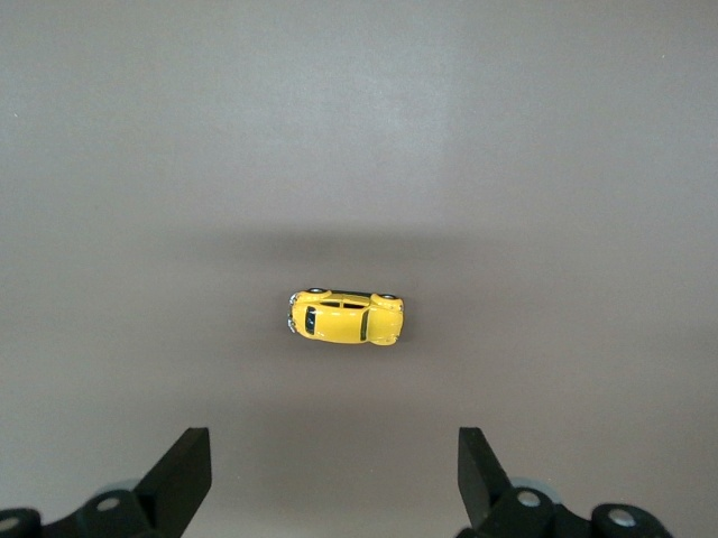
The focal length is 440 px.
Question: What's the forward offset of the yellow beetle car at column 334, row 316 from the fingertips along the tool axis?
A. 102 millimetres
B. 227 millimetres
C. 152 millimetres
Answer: B.

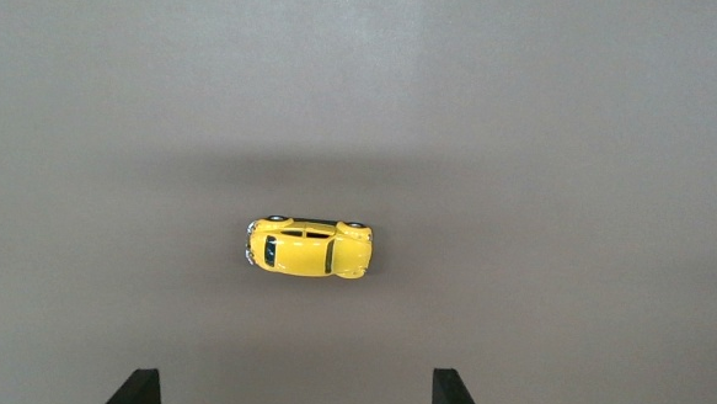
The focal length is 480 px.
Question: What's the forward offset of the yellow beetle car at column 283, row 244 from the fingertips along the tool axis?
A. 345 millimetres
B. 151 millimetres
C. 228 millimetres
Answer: C.

